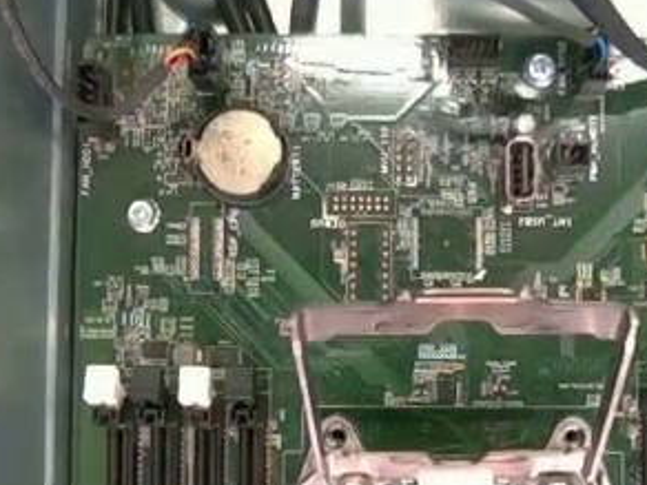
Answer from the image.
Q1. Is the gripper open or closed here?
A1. Can't tell; no gripper is clearly visible.

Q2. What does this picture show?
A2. It shows a close-up of a green computer circuit board with a round coin battery, memory slots, assorted connectors and a metal bracket frame.

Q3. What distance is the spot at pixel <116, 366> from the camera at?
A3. 21.2 cm

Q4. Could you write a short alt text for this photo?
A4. A green computer motherboard seen from above inside its case.

